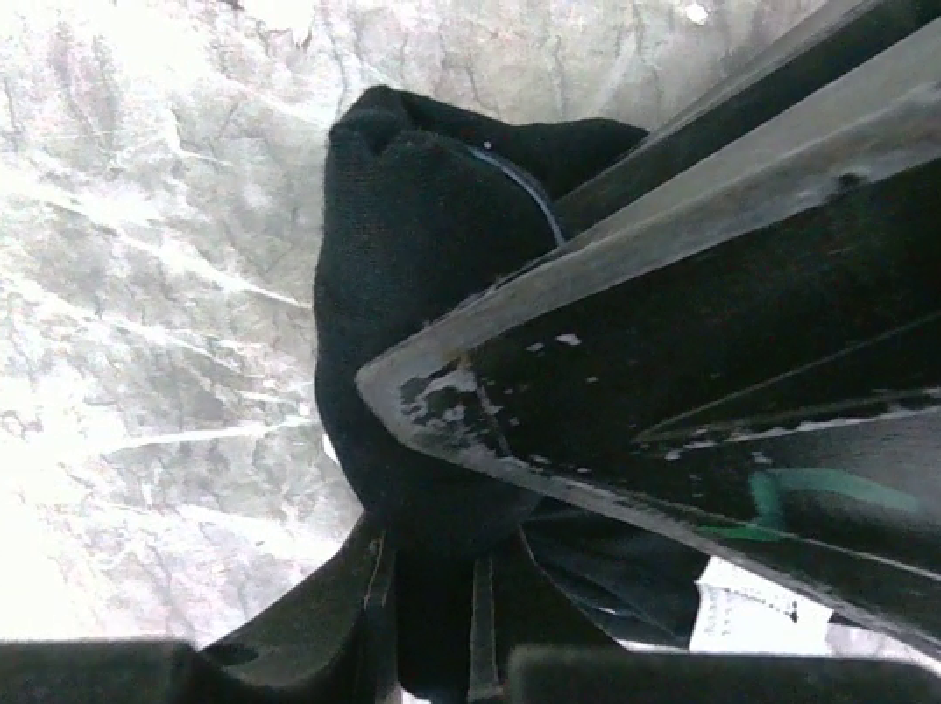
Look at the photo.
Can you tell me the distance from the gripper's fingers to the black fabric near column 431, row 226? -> 7.0 centimeters
